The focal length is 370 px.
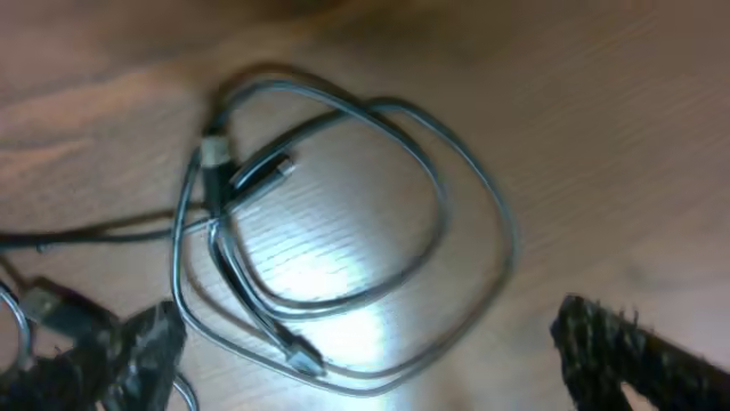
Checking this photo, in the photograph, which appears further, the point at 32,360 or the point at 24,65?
the point at 32,360

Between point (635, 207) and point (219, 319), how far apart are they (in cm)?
24.6

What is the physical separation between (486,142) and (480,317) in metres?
0.107

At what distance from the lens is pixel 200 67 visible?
0.160 meters

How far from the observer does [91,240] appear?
0.572 ft

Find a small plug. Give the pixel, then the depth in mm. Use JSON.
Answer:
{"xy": [267, 182], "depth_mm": 178}

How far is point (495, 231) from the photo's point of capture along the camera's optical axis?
8.15 inches

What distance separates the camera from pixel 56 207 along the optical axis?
16.7 cm

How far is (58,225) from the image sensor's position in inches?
6.69

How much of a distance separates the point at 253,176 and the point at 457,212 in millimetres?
108

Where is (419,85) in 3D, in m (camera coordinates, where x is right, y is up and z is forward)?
(0.027, 0.056, 0.176)

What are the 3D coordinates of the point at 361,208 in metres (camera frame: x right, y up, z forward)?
(0.000, -0.002, 0.190)

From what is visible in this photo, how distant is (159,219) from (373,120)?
0.113m

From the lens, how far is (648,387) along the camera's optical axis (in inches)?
2.57

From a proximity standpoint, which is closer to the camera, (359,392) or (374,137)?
(374,137)

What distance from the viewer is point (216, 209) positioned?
16.9 cm

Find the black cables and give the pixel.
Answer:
(217,187)

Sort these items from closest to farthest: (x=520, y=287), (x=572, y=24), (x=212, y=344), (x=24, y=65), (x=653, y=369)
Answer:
(x=653, y=369), (x=24, y=65), (x=572, y=24), (x=212, y=344), (x=520, y=287)

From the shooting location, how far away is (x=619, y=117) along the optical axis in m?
0.197
